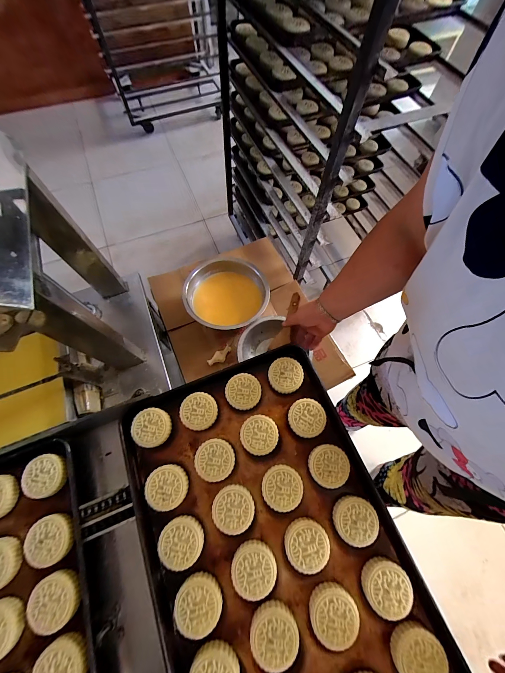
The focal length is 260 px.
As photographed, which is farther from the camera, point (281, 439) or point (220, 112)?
point (220, 112)

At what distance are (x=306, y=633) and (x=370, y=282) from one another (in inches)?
22.42

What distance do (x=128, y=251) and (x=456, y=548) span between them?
2.046 meters

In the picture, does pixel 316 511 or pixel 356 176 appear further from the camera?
pixel 356 176

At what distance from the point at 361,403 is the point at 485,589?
91.5cm

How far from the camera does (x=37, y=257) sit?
44.5 centimetres

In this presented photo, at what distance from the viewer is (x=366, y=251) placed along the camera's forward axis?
42.9cm

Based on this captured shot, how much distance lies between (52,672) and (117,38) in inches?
108.54

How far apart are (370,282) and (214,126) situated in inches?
91.42

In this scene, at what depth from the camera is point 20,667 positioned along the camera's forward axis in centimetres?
39.6

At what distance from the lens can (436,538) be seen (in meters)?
1.011

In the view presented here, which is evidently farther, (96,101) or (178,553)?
(96,101)

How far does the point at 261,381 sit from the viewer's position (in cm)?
54.4

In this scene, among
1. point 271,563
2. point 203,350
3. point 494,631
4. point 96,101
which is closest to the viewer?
point 271,563

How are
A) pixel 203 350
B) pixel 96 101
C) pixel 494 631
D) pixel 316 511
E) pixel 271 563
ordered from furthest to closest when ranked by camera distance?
pixel 96 101 → pixel 494 631 → pixel 203 350 → pixel 316 511 → pixel 271 563

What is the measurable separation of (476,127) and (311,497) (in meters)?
0.530

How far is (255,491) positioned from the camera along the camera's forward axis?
0.476 meters

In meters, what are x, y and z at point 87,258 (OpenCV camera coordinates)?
(-0.351, -0.166, 0.553)

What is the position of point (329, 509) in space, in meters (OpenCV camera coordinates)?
(0.137, 0.309, 0.465)

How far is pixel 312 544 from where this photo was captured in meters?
0.424

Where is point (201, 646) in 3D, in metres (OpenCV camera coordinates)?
(-0.077, 0.468, 0.393)

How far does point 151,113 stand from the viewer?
1.908 m

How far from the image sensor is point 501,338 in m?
0.199
